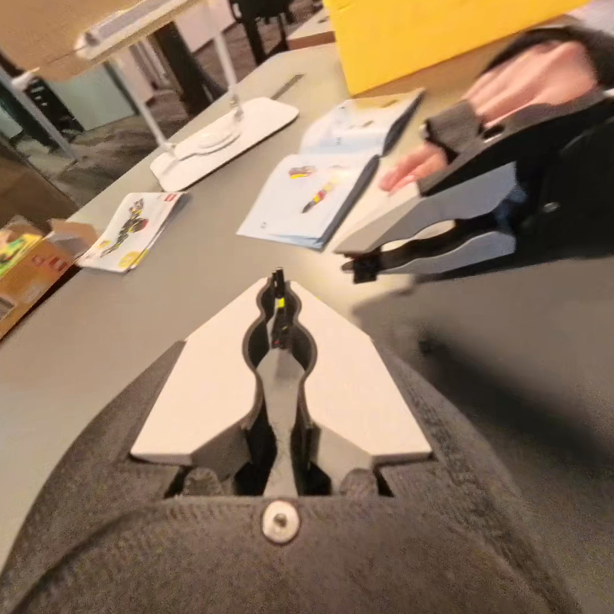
Is the spot at (570, 267) nearer the camera than the spot at (37, 245), or is it the reverse?
Answer: The spot at (570, 267), by the look of it.
Estimate how far from the lens the spot at (124, 258) is. Use cm.
Answer: 35.1 cm or so.
what is distance of the spot at (538, 135) to the camera
Use cm.
Answer: The spot at (538, 135) sits about 14.0 cm away.
Which is more close to camera, the spot at (178, 103) or the spot at (569, 162)?
Answer: That would be the spot at (569, 162).
How far back from the lens is the spot at (562, 434) (cm)?
Answer: Roughly 15.2 cm from the viewpoint.
